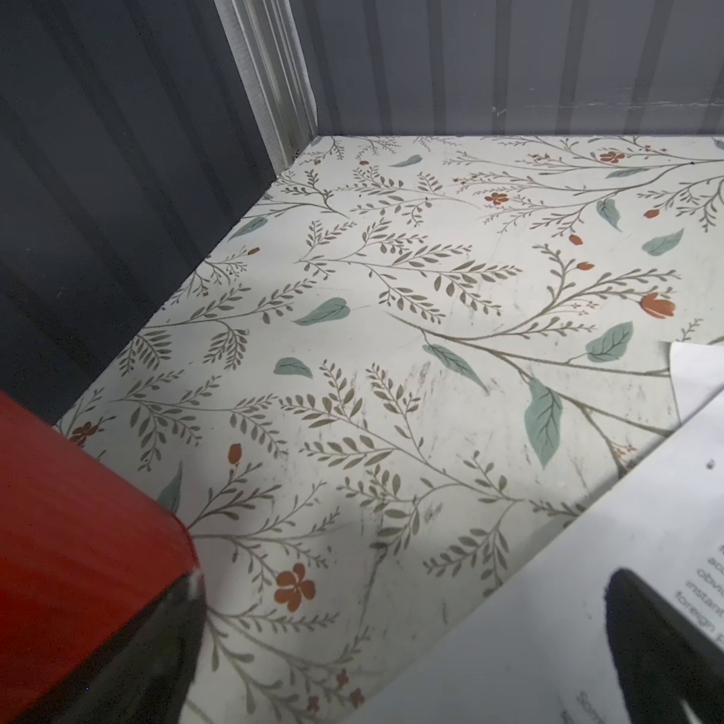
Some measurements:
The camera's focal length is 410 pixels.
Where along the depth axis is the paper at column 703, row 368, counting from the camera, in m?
0.177 m

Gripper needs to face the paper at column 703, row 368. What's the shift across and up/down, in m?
right by 0.132 m / up by 0.006 m

